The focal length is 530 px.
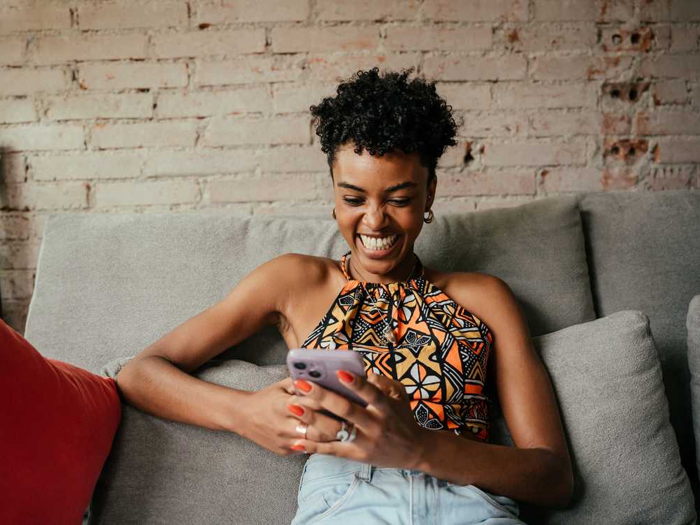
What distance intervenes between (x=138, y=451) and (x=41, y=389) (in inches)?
9.9

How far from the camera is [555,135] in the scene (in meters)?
1.72

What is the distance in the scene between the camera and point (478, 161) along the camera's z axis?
1726 mm

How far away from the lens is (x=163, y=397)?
1.02m

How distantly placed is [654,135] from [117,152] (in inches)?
67.5

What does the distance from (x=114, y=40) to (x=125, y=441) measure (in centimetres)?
124

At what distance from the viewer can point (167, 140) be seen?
66.1 inches

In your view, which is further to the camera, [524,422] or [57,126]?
[57,126]

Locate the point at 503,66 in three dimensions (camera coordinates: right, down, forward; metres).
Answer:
(0.48, -0.61, 1.69)

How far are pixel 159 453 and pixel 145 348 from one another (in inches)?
8.4

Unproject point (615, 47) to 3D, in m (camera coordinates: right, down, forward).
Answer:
(0.83, -0.67, 1.69)

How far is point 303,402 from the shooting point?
0.79 m

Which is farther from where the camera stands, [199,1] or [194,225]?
[199,1]

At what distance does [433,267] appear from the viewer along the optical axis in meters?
1.37

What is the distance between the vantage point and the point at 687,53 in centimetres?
171

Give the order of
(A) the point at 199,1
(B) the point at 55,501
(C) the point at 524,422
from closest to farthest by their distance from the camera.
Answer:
1. (B) the point at 55,501
2. (C) the point at 524,422
3. (A) the point at 199,1

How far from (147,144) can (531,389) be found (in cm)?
133

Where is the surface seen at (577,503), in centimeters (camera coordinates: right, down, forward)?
(43, 46, 102)

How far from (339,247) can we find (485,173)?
2.14ft

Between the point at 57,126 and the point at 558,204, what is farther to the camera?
the point at 57,126

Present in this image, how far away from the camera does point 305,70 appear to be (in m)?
1.67

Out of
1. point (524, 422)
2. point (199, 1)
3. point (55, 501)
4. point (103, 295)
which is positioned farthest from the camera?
point (199, 1)

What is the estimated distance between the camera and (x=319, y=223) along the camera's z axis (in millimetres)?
1397
